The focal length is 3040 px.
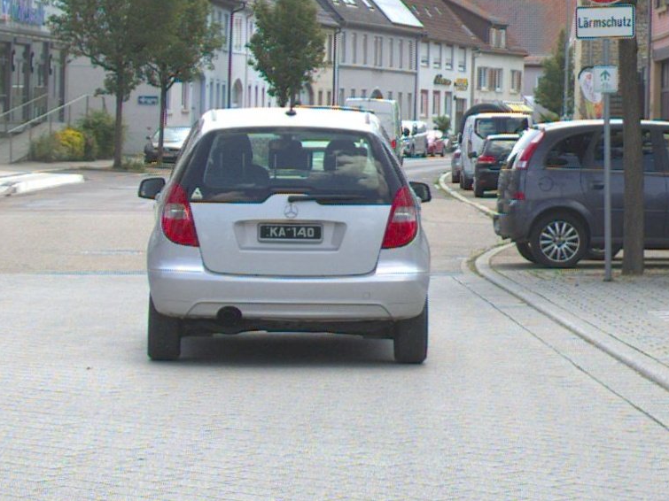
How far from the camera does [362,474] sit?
1276 centimetres

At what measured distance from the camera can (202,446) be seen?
13.9 m

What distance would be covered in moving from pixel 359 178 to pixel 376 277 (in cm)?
61

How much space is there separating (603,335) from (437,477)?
9006 mm

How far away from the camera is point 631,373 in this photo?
18.2m

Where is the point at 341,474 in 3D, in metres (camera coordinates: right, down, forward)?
(0.03, 0.93, 12.76)

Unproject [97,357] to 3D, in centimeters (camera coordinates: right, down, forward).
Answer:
(-147, 66, 1901)

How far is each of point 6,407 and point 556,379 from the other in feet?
12.8

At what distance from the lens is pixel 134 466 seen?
13018mm

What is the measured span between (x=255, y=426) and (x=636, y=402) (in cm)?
256

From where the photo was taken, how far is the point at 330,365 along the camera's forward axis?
1852 centimetres

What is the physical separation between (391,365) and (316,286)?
2.52ft

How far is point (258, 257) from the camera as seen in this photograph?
1819 centimetres

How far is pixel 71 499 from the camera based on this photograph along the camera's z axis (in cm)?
1188

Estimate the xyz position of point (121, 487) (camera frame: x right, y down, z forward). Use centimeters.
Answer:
(-85, 94, 1229)

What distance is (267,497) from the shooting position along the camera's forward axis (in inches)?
475

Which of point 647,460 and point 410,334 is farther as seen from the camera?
point 410,334

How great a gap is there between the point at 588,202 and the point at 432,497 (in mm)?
21395

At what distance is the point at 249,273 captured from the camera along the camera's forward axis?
18.2 meters
